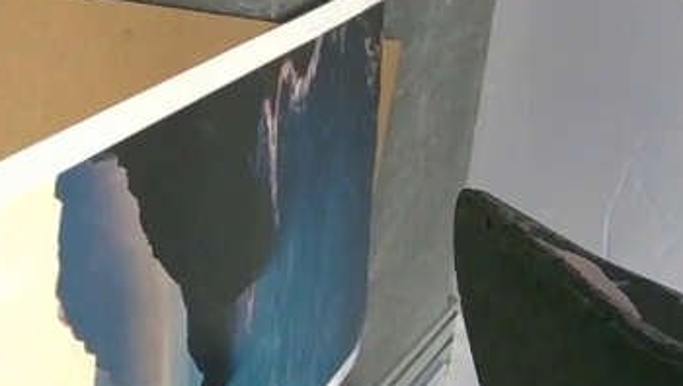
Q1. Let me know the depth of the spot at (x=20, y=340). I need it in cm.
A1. The camera is 30.6 centimeters from the spot at (x=20, y=340).

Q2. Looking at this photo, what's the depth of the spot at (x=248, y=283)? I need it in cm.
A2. About 46.9 centimeters from the camera.

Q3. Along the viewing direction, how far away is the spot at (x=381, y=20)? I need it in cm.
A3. I'd estimate 55.2 centimeters.

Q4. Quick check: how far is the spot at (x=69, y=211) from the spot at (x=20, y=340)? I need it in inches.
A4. It comes to 2.0 inches.

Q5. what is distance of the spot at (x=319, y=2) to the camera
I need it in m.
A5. I'd say 0.474 meters.

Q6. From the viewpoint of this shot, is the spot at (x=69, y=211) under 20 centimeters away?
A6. no

